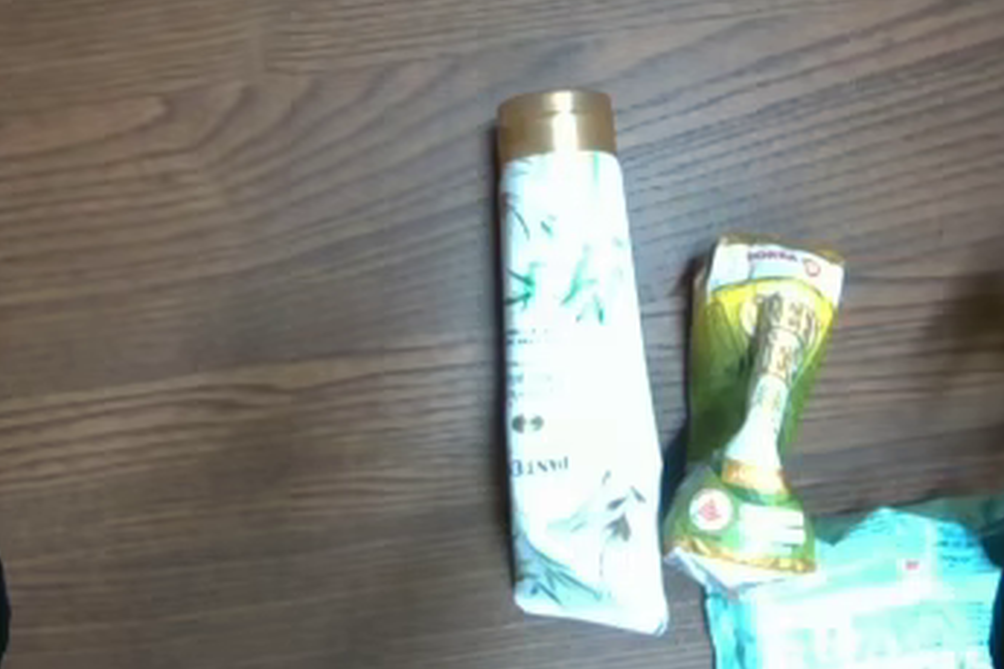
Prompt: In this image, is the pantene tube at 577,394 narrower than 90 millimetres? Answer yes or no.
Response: yes

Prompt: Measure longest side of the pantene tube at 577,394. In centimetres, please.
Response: 20.3 centimetres

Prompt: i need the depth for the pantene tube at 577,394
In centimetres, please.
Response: 36.0 centimetres

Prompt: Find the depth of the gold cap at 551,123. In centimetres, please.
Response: 37.6 centimetres

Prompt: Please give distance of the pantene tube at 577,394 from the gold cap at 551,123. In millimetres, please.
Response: 106 millimetres

